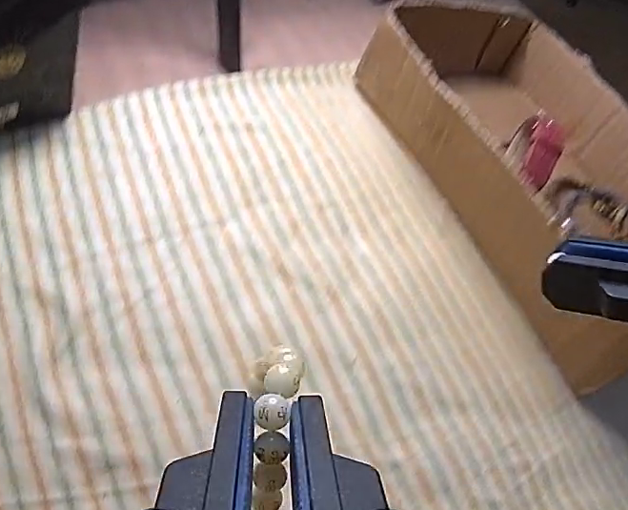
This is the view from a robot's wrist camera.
how far between the surface at 456,8 and the surface at 502,246 distance from the surface at 456,8 to the surface at 502,246 is roughly 18.1 centimetres
From this vantage point, how far off is the surface at 405,252? From the lens, the surface at 405,252 is about 30.8 centimetres away.
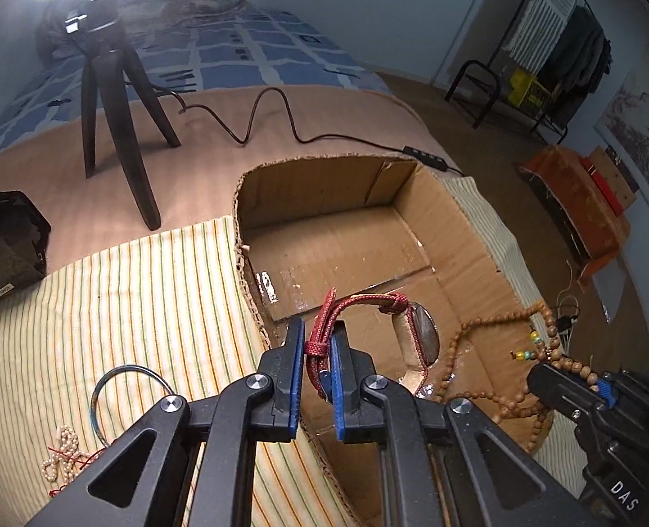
how far between the surface at 243,220 and the surface at 465,409 distance from the surface at 243,220 to the surface at 465,409 is roughly 18.5 centimetres
From this vantage point, how far off is the surface at 207,126? From the lens, the surface at 207,126 is about 28.2 centimetres away.
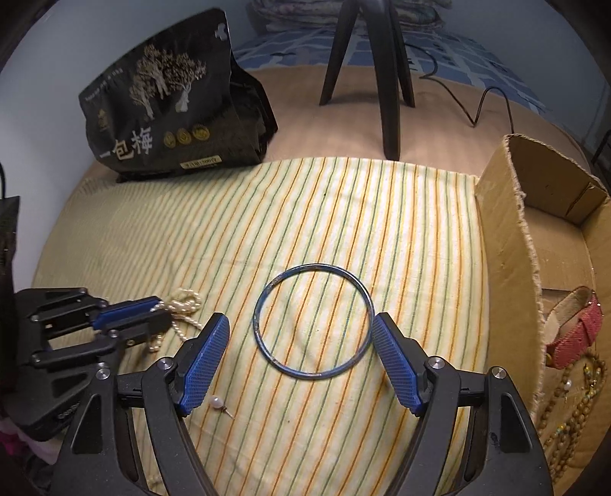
how far between the surface at 264,187 and the surface at 210,142 distance from the surface at 264,187 to the surface at 210,142 is roughly 6.3 centimetres
From this vantage point, how far off is the surface at 387,177? From the lens, the surface at 387,177 is about 16.5 centimetres away.
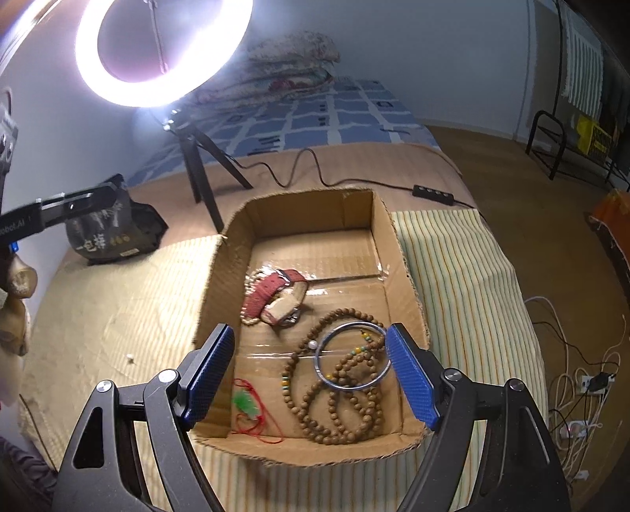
how far between the surface at 201,133 and the surface at 187,292 distance from the surface at 201,133 to the surface at 187,292 is roughly 23.1 centimetres
From this vantage point, how far off is the surface at 187,292? From the lens, the surface at 187,292 is about 28.4 centimetres away.
